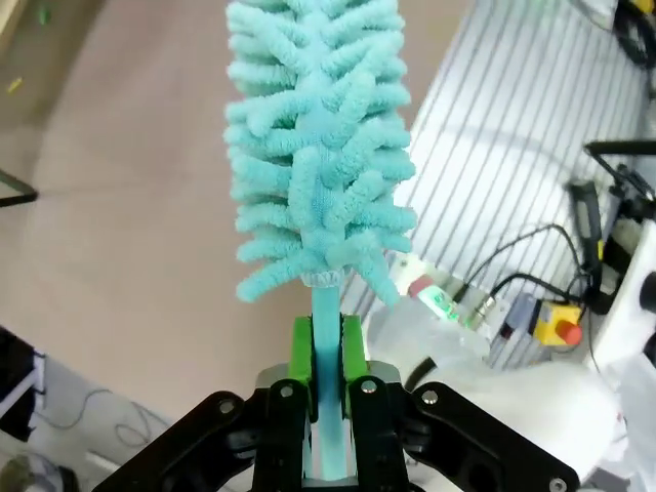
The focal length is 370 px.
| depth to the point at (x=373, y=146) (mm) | 108 |
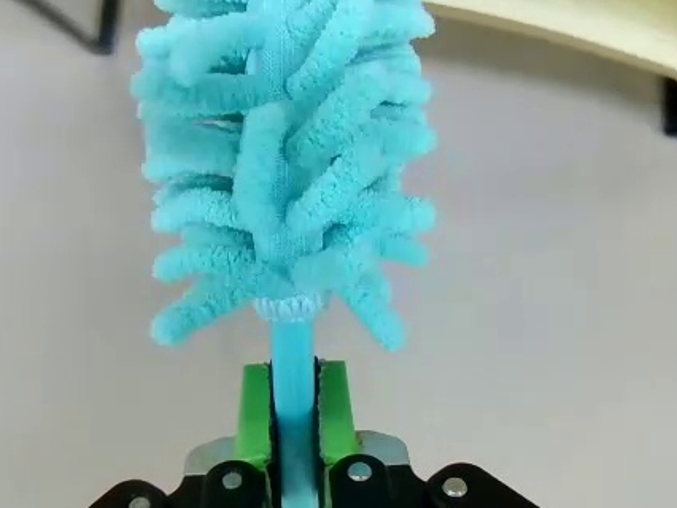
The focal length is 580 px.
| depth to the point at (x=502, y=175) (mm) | 372 |
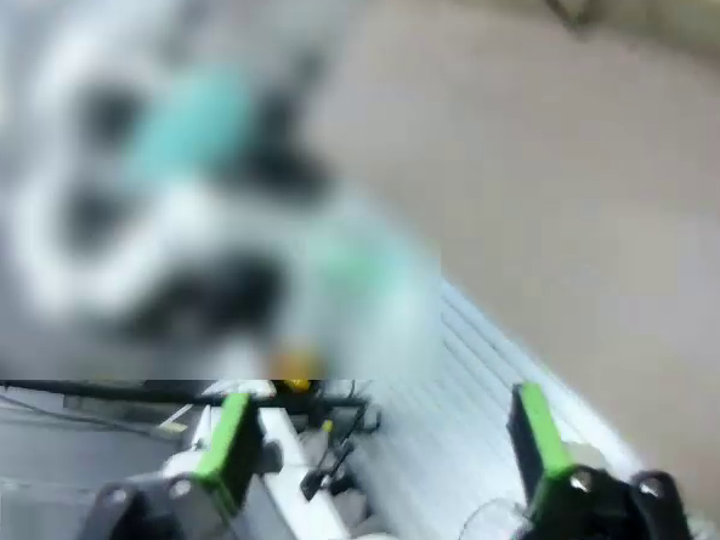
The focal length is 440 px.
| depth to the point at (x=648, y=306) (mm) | 373 |
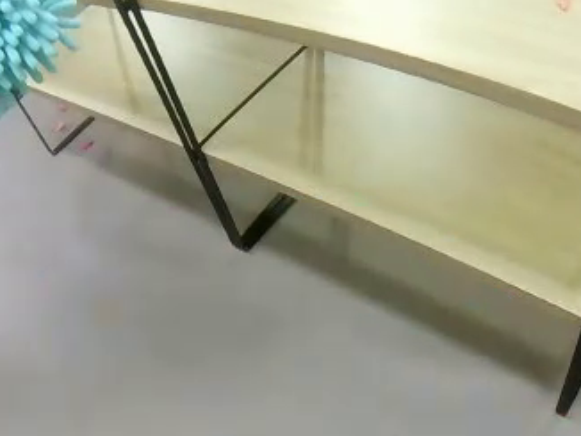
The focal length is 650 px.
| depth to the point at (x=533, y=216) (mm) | 489 |
